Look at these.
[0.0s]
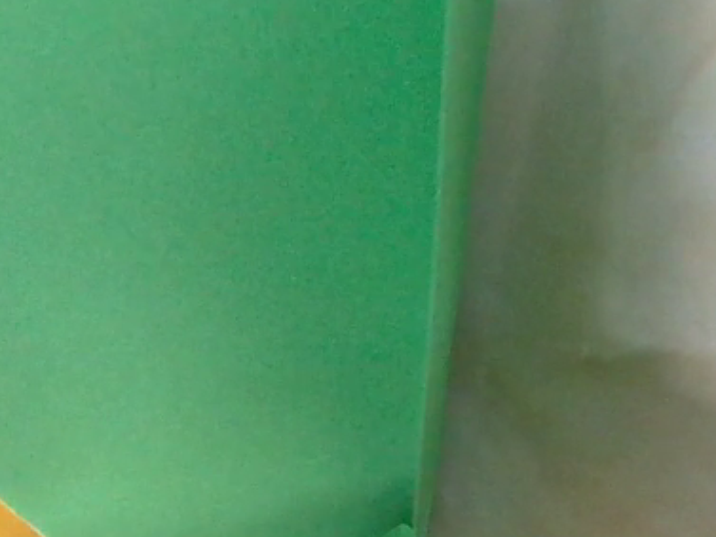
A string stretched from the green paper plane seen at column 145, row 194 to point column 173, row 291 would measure 1.2 centimetres.
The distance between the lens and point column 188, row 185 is 8.1 centimetres.
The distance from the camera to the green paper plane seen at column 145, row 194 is 8.2 centimetres.
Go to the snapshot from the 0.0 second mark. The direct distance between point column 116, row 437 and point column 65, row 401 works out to 0.8 centimetres.
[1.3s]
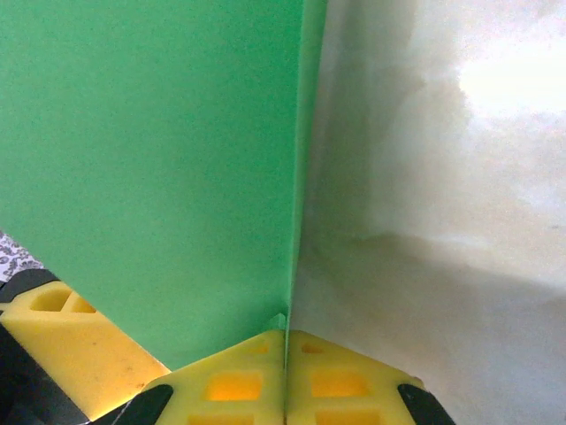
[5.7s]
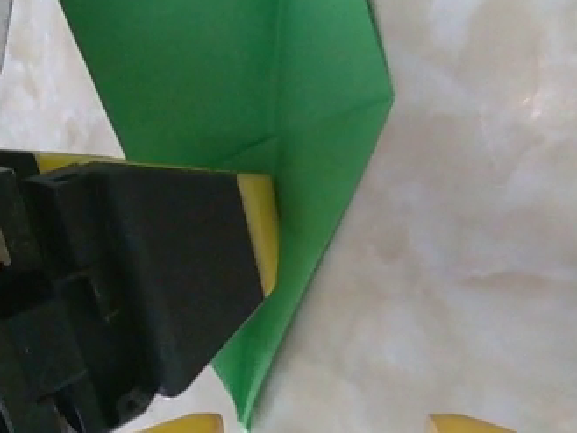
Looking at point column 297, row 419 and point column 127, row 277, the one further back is point column 297, row 419.
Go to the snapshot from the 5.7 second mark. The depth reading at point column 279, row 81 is 20.4 centimetres.
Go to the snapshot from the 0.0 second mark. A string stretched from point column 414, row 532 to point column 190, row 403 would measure 3.5 centimetres.
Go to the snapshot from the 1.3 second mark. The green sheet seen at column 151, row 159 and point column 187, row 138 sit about 1.0 centimetres from each other.
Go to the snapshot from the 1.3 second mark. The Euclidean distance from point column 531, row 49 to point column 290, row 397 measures 6.6 centimetres.
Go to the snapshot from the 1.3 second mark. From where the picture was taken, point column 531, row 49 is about 4.7 centimetres away.
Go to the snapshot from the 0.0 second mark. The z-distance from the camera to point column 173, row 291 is 8.8 centimetres.
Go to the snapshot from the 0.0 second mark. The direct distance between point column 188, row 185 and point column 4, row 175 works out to 2.0 centimetres.
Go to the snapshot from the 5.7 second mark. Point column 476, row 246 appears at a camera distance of 15.9 centimetres.
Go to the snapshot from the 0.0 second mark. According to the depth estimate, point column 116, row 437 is 9.9 centimetres from the camera.
